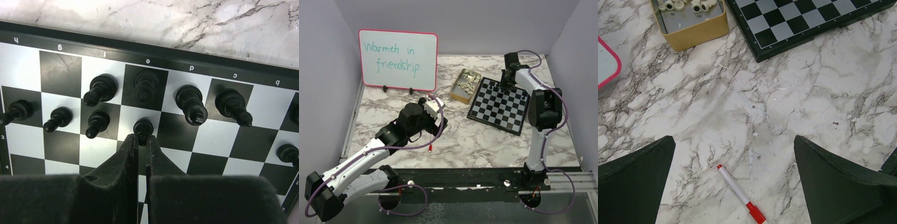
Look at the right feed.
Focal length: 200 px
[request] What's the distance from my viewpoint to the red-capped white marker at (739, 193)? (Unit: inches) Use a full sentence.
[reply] The red-capped white marker at (739, 193) sits 11.9 in from the camera.
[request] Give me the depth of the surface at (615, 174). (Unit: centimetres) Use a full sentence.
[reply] Seen from the camera, the surface at (615, 174) lies at a depth of 7.9 cm.
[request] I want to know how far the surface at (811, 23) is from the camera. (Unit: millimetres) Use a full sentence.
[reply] The surface at (811, 23) is at a depth of 364 mm.
